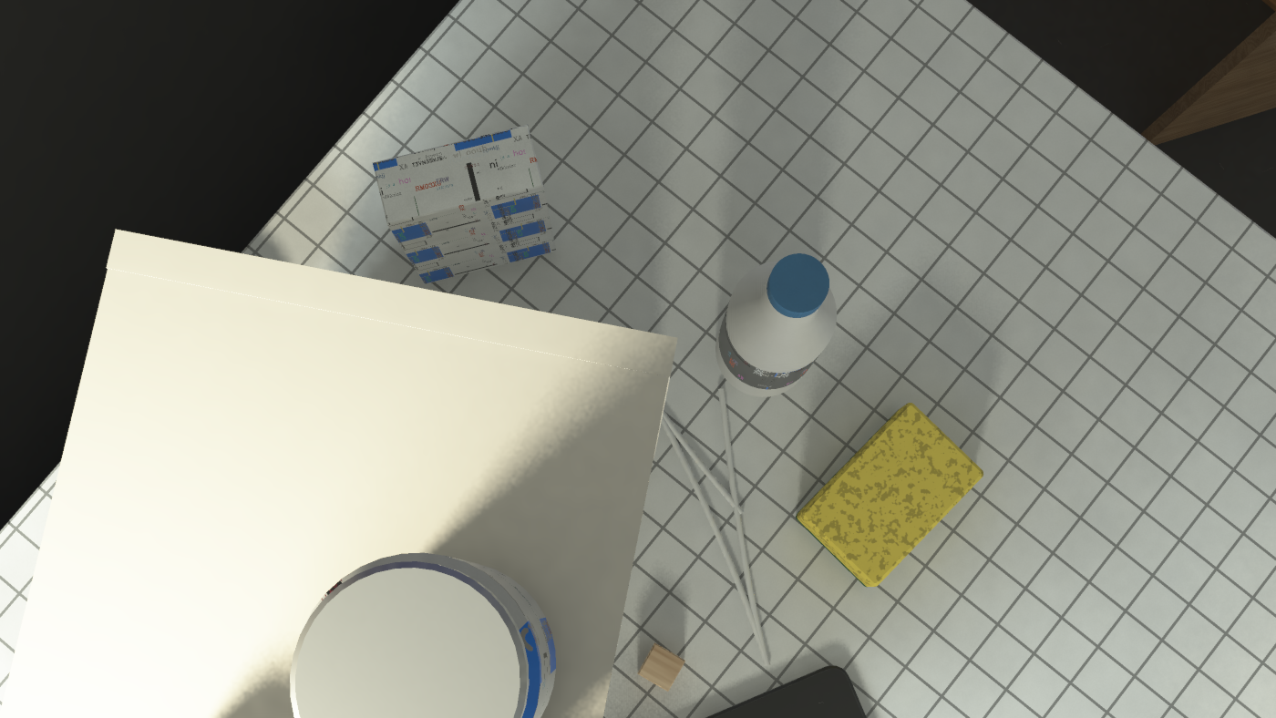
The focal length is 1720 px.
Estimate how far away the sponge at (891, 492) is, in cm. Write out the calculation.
Actual span ≈ 10.0 cm
Edge pixels: (832, 554), (947, 436)
Span in pixels = √((947 − 832)² + (554 − 436)²) = 165 px
Distance from the camera = focal length × actual span / span in pixels = 1720 × 10.0 / 165 = 104.2 cm
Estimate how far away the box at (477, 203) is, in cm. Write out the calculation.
Actual span ≈ 8.5 cm
Edge pixels: (388, 225), (543, 187)
Span in pixels = √((543 − 388)² + (225 − 187)²) = 160 px
Distance from the camera = focal length × actual span / span in pixels = 1720 × 8.5 / 160 = 91.4 cm
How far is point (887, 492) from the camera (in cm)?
103.7
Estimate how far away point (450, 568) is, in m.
0.541
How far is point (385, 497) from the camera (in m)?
0.677
